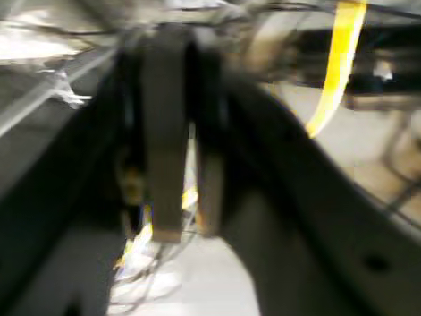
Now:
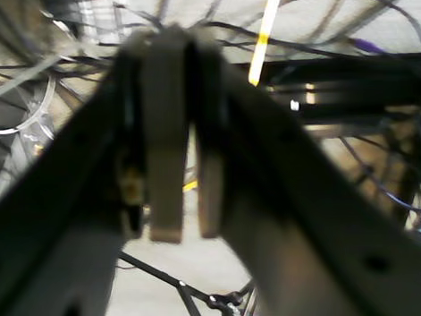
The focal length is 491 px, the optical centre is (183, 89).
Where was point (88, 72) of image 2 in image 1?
hidden
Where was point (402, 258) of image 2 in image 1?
on the gripper
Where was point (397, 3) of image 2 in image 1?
out of view
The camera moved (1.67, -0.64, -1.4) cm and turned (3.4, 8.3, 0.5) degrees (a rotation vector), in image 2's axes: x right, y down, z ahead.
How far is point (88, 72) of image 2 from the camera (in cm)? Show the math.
Same point in image 1: hidden, so can't triangulate
Depth ≈ 78.9 cm
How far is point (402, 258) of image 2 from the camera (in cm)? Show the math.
Same point in image 1: it moves with the camera, so can't triangulate
Depth ≈ 6.0 cm
